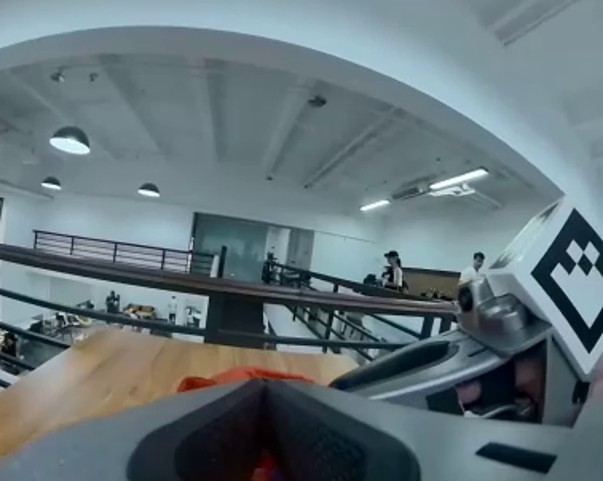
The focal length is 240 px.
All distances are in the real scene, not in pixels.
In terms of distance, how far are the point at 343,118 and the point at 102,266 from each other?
4.148m

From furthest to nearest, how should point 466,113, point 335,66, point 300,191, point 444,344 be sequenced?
point 300,191 → point 466,113 → point 335,66 → point 444,344

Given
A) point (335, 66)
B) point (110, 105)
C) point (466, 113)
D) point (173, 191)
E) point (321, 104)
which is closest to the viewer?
point (335, 66)

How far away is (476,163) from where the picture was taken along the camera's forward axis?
13.679 ft

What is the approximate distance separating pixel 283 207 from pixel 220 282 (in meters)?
5.397

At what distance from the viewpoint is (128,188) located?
5194 millimetres

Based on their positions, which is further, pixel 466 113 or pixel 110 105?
pixel 110 105

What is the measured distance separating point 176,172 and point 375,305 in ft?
19.556

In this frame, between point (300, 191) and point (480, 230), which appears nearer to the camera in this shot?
point (480, 230)

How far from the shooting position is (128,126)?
4.118 metres

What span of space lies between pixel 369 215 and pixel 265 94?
4.455 metres

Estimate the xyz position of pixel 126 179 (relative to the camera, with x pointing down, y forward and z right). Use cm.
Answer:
(-168.2, 517.1, -440.0)

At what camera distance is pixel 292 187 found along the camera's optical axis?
249.14 inches

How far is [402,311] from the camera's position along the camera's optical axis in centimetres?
121.7

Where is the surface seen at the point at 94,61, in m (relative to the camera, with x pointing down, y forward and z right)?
(-2.605, 2.207, -2.703)

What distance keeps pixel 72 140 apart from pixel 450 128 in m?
3.711

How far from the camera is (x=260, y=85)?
336.9cm

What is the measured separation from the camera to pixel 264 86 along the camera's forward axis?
133.78 inches

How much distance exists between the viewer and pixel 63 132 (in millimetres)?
1906

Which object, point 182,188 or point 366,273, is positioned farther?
point 366,273

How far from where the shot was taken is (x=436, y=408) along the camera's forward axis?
10.1cm

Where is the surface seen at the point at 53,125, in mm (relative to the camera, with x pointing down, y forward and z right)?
(-2693, 3351, -5163)

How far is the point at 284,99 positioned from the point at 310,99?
4.622 ft
